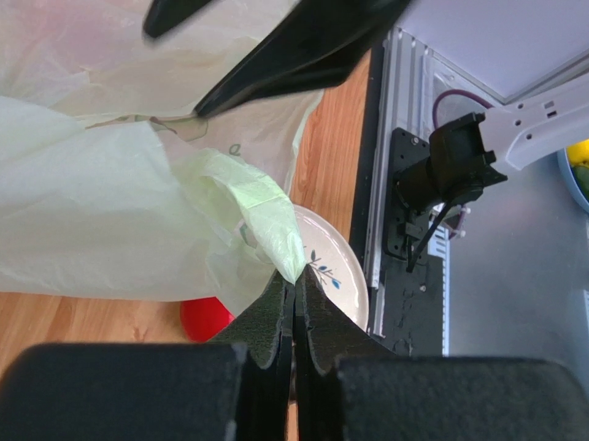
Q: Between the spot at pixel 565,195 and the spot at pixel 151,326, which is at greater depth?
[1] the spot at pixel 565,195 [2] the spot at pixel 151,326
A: 1
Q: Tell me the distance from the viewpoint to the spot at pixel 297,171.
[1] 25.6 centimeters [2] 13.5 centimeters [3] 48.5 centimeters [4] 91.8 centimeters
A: 3
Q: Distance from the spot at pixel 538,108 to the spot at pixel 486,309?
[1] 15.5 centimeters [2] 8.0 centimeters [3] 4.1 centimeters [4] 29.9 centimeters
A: 4
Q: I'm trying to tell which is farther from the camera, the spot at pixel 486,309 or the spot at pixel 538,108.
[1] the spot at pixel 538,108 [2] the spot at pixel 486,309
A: 2
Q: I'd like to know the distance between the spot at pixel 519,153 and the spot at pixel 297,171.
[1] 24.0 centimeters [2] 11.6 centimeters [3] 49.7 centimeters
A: 1
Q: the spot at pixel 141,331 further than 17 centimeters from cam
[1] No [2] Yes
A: 2
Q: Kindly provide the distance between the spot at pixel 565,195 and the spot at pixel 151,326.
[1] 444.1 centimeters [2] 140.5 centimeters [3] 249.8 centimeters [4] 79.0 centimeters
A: 4
